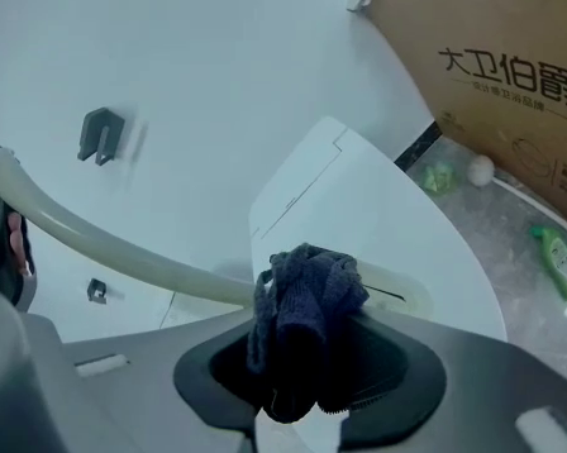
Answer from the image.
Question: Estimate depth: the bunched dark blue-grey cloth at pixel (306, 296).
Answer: I'd say 8.8 centimetres.

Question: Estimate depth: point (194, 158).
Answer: I'd say 63.8 centimetres.

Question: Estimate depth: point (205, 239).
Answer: I'd say 89.9 centimetres.

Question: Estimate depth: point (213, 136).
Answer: I'd say 59.2 centimetres.

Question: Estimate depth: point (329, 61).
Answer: I'd say 45.3 centimetres.

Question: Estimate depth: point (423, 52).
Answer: I'd say 31.0 centimetres.

